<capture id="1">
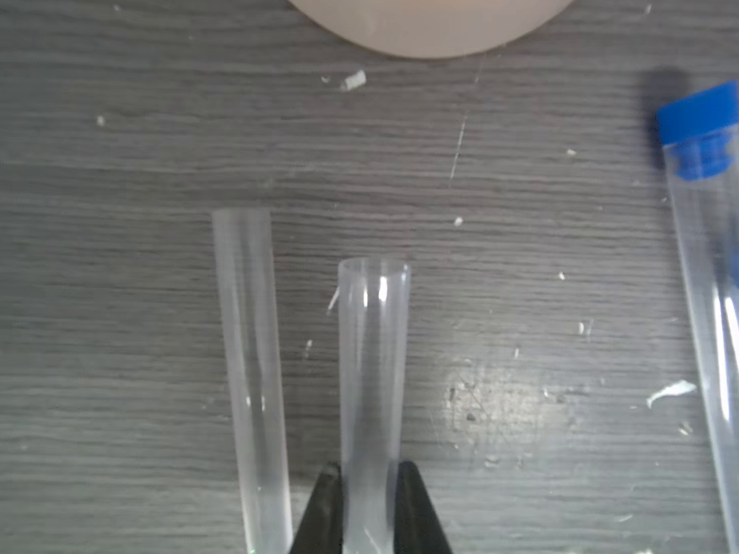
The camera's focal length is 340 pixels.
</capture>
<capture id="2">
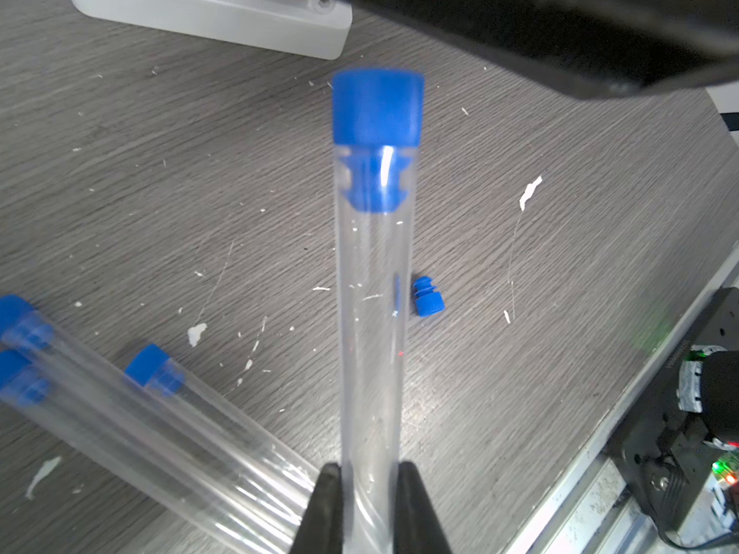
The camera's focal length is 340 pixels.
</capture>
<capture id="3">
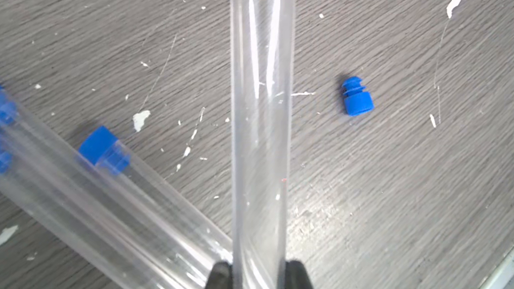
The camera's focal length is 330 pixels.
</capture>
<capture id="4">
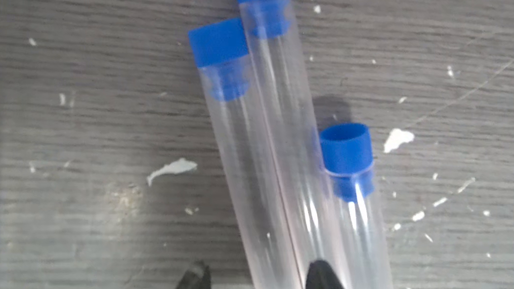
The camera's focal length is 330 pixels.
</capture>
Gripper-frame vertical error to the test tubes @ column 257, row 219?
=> 5 mm up
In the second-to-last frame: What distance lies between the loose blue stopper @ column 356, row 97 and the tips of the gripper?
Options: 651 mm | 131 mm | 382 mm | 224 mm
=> 131 mm
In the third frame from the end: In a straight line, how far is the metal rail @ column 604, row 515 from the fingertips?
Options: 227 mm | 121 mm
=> 227 mm
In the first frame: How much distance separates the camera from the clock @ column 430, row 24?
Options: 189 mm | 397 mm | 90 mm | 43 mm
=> 90 mm
